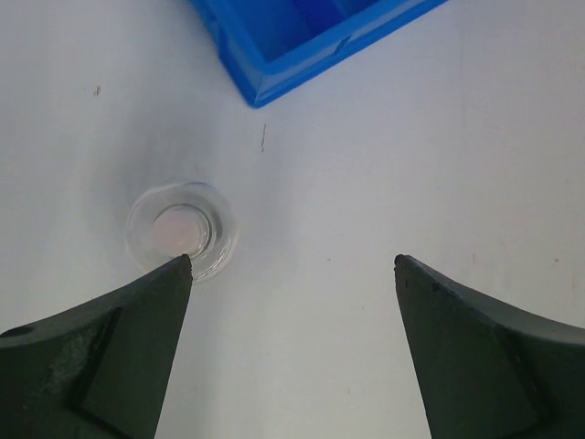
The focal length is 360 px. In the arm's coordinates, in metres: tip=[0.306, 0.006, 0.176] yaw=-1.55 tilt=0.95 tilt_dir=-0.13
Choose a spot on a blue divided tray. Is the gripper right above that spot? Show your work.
Blue divided tray: pixel (275, 43)
Spot straight below the gripper: (254, 253)
Error right in the picture ≈ 0.017 m
Error up in the picture ≈ 0.184 m
Picture right, in the arm's axes = (cos(yaw), sin(yaw)) = (cos(-1.55), sin(-1.55)) = (0.021, -1.000)
Picture up, in the arm's axes = (-sin(yaw), cos(yaw)) = (1.000, 0.021)
Move = error right · picture right + error up · picture up = 0.017 · (0.021, -1.000) + 0.184 · (1.000, 0.021) = (0.184, -0.013) m
Target = tip + move = (0.306, 0.006) + (0.184, -0.013) = (0.490, -0.007) m
Length of the move = √(0.184² + (-0.013)²) = 0.184 m
Lined up (within 0.02 m)? 0.184 ≥ 0.02, so no
